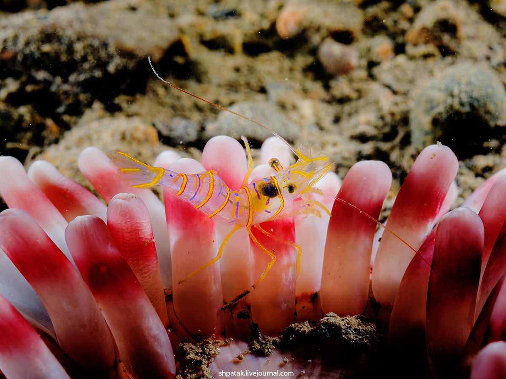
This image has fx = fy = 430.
- measured depth of the shrimp at 247,198: 0.058 m
- pixel 118,305 depth: 0.046 m
- pixel 437,275 depth estimate: 0.044 m
- sensor-to-pixel 84,283 distance: 0.046 m
- pixel 1,278 observed depth: 0.052 m
